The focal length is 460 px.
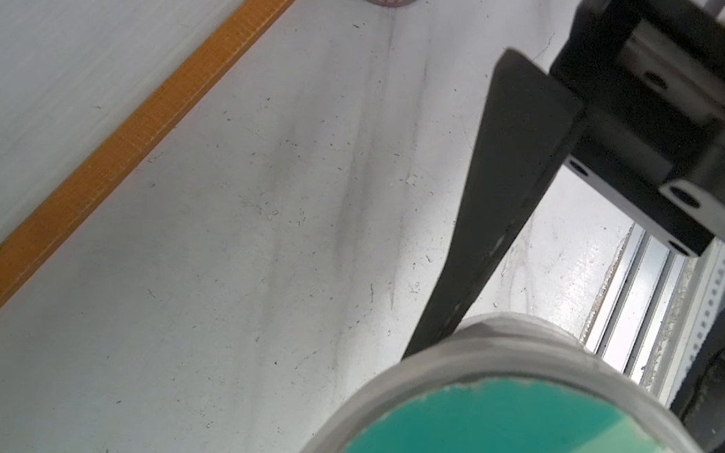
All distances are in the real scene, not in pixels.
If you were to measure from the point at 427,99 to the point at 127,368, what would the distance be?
0.274m

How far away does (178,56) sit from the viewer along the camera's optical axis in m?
0.387

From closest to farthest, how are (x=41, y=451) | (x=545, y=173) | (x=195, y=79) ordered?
1. (x=545, y=173)
2. (x=41, y=451)
3. (x=195, y=79)

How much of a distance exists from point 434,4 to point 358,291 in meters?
0.238

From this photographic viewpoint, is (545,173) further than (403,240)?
No

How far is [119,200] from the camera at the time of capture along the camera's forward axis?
365 mm

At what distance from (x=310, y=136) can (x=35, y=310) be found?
7.72 inches

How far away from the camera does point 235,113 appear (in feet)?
1.247

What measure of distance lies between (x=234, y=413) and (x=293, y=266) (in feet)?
0.325

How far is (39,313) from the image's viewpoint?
0.349 meters

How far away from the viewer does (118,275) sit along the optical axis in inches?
13.95

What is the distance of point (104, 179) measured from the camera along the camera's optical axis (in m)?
0.360

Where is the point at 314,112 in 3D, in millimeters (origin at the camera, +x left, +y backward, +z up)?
(30, -382, 80)

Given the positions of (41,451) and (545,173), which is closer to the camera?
(545,173)

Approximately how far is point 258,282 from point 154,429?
104mm

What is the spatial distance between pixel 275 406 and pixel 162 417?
6.6 cm

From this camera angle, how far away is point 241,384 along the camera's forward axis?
0.339m

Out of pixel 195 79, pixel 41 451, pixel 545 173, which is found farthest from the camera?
pixel 195 79

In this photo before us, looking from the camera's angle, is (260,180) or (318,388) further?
(260,180)

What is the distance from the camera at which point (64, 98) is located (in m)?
0.379

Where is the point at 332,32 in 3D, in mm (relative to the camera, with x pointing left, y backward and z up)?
(17, -396, 142)

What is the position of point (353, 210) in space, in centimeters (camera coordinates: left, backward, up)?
(0.2, -36.6, 1.0)

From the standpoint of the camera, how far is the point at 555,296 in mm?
350
